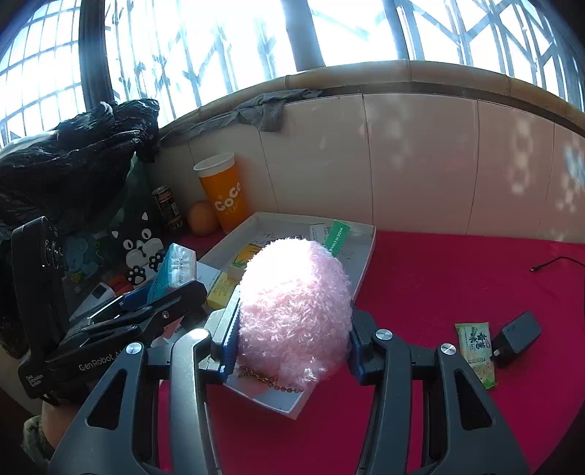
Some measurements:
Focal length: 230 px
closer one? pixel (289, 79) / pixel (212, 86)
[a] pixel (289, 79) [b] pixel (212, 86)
a

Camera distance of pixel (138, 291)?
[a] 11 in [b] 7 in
b

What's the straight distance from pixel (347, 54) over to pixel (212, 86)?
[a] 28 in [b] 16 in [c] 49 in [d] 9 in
b

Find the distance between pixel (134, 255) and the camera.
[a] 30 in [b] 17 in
b

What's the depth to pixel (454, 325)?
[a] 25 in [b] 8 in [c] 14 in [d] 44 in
b

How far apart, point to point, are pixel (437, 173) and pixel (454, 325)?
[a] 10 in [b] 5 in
a

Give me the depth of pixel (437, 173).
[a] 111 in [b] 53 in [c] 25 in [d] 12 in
d

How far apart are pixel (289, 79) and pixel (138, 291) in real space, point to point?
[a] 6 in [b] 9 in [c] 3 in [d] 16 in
d

